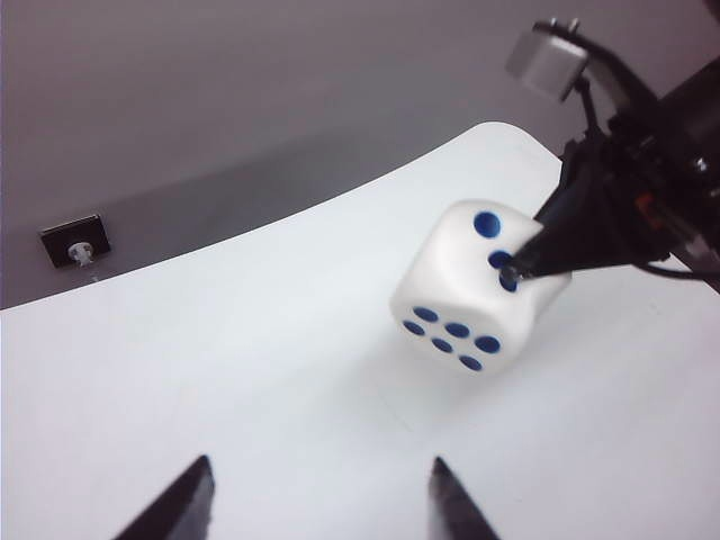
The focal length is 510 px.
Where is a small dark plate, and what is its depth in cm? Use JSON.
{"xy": [74, 239], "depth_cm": 79.3}
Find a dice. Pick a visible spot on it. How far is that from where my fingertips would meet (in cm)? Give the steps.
Where the fingertips would meet: pixel (319, 476), depth ≈ 9.5 cm
Dice: pixel (467, 297), depth ≈ 27.2 cm
Forward = object depth − fingertip depth = 27.2 − 9.5 = 17.7 cm
Right of the fingertips ≈ 6.1 cm
Down from the fingertips ≈ -2.4 cm
Total distance = √(forward² + right² + down²) = √(17.7² + 6.1² + (-2.4)²) = 18.9 cm
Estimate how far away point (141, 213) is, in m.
0.835
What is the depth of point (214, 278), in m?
0.445
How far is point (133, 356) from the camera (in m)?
0.390
